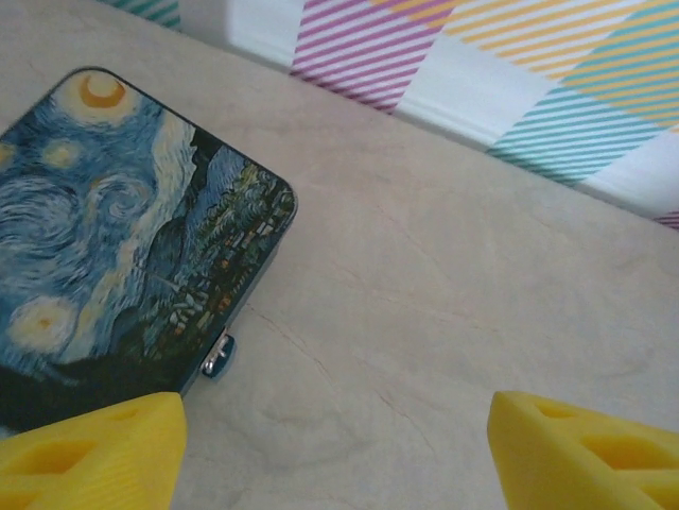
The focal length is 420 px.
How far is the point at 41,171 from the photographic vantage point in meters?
0.18

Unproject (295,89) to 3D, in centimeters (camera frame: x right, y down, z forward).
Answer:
(-2.9, -12.7, 31.7)

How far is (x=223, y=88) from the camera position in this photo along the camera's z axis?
0.30 m

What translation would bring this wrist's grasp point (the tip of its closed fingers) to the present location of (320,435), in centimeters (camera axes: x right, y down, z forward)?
(-0.8, 7.3, 15.8)

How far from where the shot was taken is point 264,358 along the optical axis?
0.840 ft

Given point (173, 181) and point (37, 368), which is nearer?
point (37, 368)

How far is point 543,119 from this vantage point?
0.995 feet

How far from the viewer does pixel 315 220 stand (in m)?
0.29

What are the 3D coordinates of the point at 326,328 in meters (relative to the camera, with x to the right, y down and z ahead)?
(-0.005, 0.047, 0.270)

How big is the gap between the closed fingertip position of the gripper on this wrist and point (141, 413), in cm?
4.0

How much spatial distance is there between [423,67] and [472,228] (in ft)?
0.40

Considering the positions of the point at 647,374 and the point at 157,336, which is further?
the point at 647,374

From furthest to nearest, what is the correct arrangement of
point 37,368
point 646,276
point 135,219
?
point 646,276, point 135,219, point 37,368

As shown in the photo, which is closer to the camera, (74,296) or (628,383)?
(74,296)

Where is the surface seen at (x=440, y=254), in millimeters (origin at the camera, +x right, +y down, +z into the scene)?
(79, -1, 305)

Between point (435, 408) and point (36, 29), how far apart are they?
0.37 metres

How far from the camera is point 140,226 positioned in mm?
188

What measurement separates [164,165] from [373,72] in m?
0.18

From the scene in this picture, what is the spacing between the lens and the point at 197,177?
0.657ft

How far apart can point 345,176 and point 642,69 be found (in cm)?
19.5

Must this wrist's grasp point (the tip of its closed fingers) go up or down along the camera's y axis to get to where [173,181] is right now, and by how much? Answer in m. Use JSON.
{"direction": "up", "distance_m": 0.071}

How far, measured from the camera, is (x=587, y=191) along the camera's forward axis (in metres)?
0.36

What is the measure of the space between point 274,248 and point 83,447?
13.6cm

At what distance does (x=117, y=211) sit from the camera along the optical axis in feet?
0.61

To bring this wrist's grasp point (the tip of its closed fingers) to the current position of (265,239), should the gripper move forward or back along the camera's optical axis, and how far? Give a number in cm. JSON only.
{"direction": "forward", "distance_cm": 10.7}

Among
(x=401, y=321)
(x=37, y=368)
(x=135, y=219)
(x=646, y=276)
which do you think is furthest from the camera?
(x=646, y=276)

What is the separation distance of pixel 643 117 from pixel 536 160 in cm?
7.9
